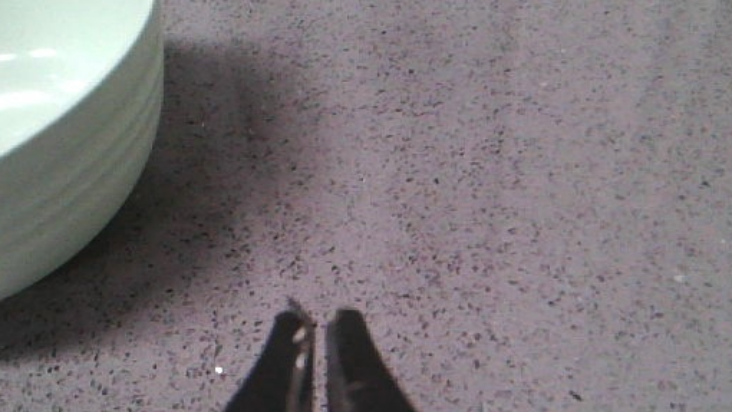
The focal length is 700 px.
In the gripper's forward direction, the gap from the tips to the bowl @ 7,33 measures 24 centimeters.
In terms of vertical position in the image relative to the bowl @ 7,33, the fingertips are further down.
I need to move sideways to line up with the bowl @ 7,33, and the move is 14 centimeters left.
